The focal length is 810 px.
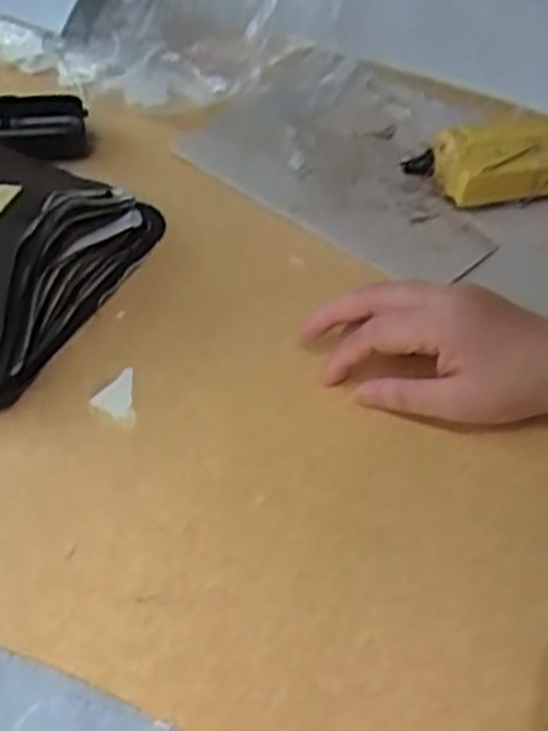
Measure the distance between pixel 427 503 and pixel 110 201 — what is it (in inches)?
10.67

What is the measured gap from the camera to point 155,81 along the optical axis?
2.281 feet

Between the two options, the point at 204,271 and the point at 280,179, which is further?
the point at 280,179

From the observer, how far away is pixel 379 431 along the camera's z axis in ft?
1.535

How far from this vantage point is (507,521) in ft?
1.402

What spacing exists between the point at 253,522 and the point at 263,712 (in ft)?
0.355

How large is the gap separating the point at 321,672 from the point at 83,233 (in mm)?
299

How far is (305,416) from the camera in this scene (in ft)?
1.568

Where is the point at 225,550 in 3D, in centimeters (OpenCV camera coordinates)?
(-2.5, 9.5, 40.9)

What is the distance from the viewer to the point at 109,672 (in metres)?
0.353

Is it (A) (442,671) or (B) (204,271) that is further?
(B) (204,271)

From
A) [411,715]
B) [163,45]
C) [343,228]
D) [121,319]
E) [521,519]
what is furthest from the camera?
[163,45]

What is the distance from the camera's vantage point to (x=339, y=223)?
23.53 inches

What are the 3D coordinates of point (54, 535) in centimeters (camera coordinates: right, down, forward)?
(-11.4, 8.8, 40.8)

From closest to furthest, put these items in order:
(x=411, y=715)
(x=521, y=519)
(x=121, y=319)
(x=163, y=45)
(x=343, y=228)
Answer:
(x=411, y=715) → (x=521, y=519) → (x=121, y=319) → (x=343, y=228) → (x=163, y=45)

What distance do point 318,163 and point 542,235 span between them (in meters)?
0.171

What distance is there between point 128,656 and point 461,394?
0.756 ft

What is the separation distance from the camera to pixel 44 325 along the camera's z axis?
0.498 m

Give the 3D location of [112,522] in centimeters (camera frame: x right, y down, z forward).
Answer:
(-8.5, 8.2, 41.8)

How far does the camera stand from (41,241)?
46.9cm

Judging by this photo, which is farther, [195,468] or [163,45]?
[163,45]

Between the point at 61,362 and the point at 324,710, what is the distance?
265 mm

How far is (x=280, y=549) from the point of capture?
0.410m
